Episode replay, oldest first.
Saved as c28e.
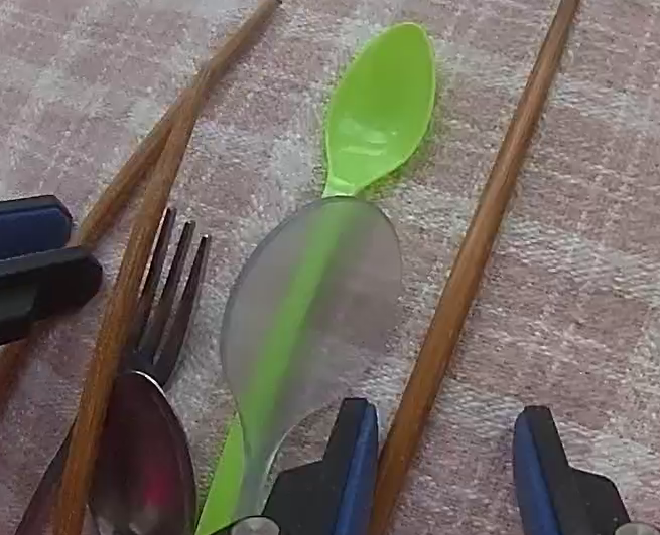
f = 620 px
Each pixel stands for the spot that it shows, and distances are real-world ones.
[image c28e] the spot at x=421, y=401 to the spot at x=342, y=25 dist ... 4 in
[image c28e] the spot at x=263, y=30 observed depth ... 6 in
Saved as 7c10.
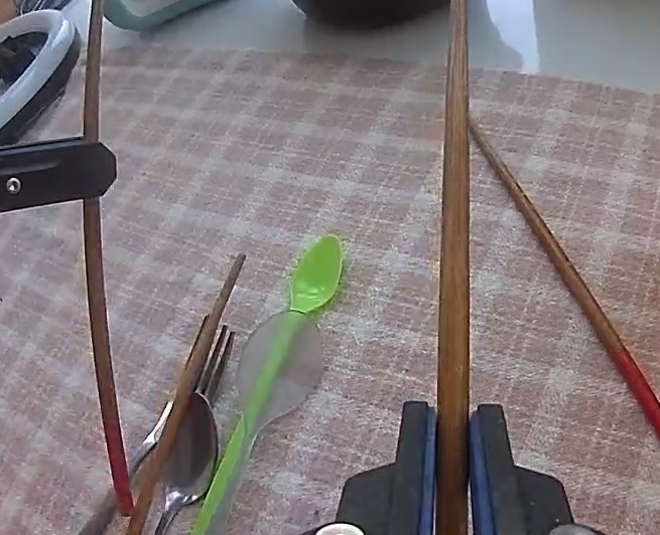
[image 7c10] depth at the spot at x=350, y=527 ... 3 in
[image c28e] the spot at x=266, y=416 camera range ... 5 in
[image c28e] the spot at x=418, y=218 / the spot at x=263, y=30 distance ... 3 in
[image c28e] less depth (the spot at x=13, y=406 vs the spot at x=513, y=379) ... the spot at x=513, y=379
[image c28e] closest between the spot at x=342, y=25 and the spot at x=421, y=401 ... the spot at x=421, y=401
